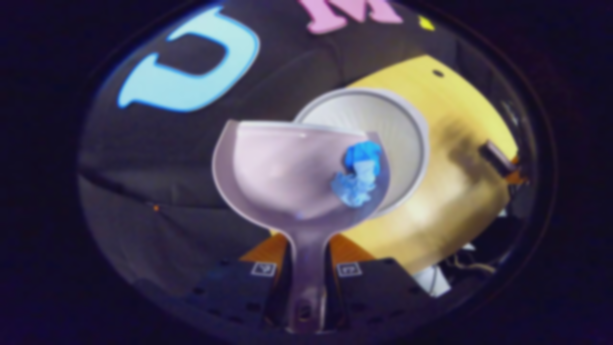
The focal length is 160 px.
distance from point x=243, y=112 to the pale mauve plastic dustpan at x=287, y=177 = 12.2 inches
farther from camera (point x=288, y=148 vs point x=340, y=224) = point x=288, y=148
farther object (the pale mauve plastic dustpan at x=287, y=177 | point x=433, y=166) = point x=433, y=166
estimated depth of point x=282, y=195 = 6.4 inches
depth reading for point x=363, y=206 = 5.9 inches
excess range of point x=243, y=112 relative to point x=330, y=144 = 7.0 inches
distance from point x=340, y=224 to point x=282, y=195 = 2.8 inches
